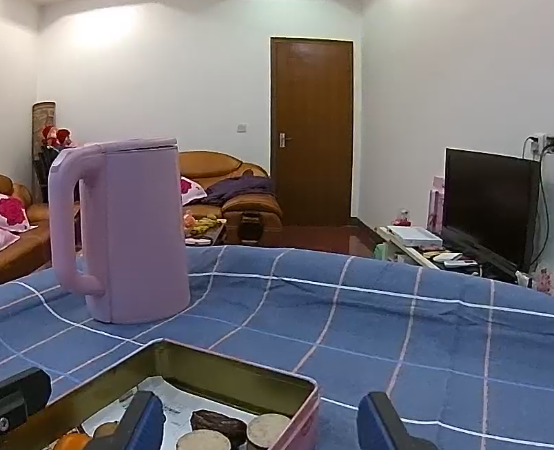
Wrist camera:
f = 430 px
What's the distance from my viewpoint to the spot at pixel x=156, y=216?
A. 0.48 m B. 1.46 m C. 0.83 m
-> A
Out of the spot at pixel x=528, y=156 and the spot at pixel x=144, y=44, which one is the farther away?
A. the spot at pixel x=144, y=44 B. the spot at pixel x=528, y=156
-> A
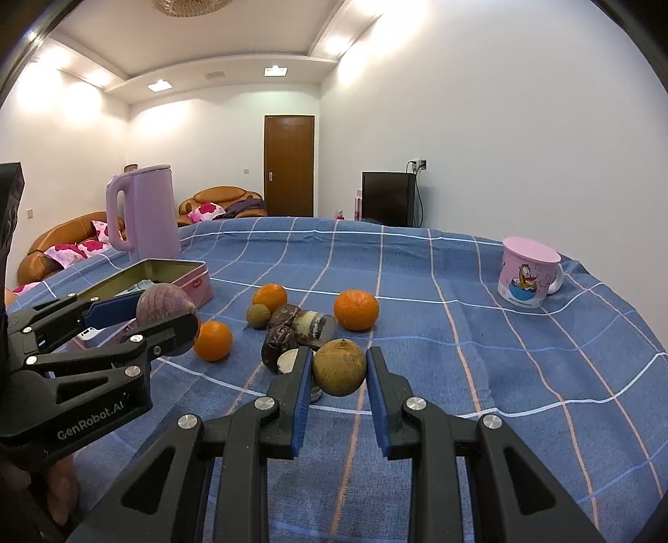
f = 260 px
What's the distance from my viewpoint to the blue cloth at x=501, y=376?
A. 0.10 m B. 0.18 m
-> B
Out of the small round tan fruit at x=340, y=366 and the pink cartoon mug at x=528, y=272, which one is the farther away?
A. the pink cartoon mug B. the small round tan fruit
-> A
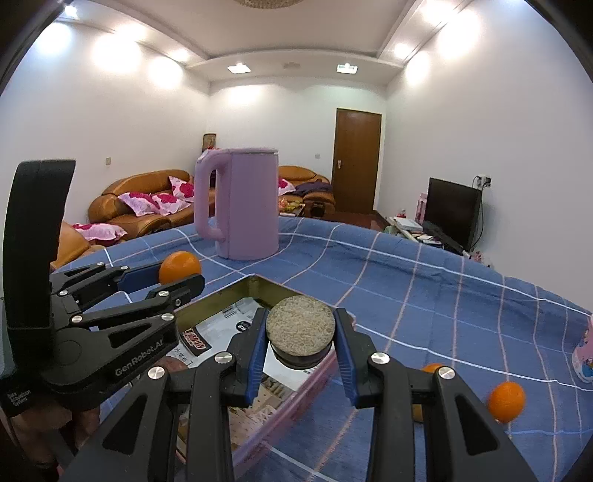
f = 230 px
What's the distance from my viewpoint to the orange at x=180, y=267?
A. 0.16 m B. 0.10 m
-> A
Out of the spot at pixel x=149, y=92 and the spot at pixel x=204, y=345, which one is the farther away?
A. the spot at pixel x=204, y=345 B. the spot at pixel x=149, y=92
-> B
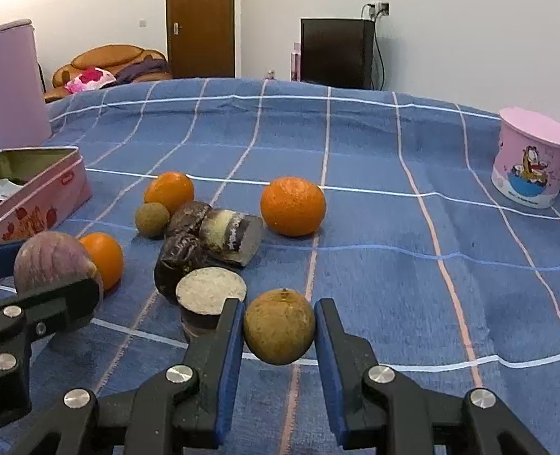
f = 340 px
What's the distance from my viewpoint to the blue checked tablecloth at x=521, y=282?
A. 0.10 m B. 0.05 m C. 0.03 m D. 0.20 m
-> D
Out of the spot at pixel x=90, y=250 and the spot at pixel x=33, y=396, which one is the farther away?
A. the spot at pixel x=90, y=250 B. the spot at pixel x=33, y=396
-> A
